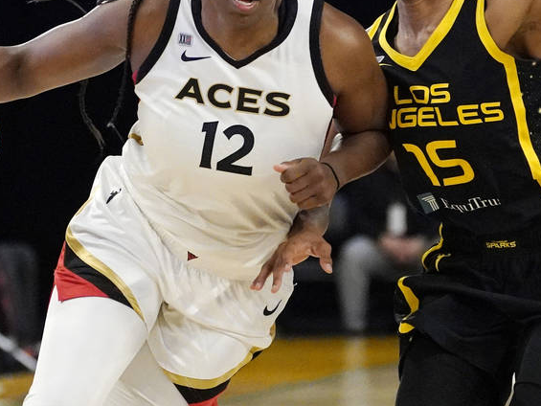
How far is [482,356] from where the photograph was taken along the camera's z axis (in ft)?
23.4

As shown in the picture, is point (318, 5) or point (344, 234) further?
point (344, 234)

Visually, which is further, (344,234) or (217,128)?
(344,234)

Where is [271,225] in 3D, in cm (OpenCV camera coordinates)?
(0, 5, 732)

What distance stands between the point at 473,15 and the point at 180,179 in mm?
758

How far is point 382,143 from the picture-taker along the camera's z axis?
24.0ft

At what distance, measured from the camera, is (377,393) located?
53.8 ft

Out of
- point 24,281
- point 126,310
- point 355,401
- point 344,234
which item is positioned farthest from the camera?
point 344,234

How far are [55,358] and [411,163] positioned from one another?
1.02m

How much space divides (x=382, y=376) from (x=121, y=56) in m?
10.6

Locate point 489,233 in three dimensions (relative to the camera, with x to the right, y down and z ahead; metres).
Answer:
(0.50, 0.07, 7.21)

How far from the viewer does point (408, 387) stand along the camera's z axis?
23.4 ft

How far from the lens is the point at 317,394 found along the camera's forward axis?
16406mm

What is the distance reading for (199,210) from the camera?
719cm

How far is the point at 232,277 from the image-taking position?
7320mm

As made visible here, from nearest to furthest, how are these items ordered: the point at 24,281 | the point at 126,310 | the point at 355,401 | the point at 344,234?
the point at 126,310, the point at 355,401, the point at 24,281, the point at 344,234

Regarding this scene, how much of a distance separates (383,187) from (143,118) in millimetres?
15049

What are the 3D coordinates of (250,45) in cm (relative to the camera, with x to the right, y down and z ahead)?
(-5, -35, 716)

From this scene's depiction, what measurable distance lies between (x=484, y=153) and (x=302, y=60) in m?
0.46

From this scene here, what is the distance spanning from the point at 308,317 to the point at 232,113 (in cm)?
1793

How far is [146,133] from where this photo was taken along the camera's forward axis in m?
7.23

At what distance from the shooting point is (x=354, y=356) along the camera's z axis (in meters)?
20.2
